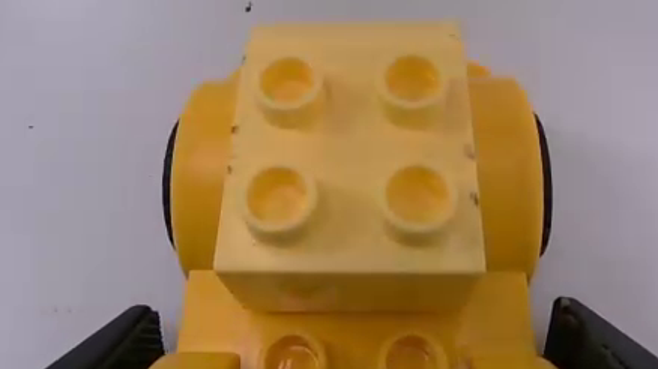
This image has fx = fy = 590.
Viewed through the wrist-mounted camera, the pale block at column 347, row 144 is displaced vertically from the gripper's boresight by thirty-seven millimetres up.
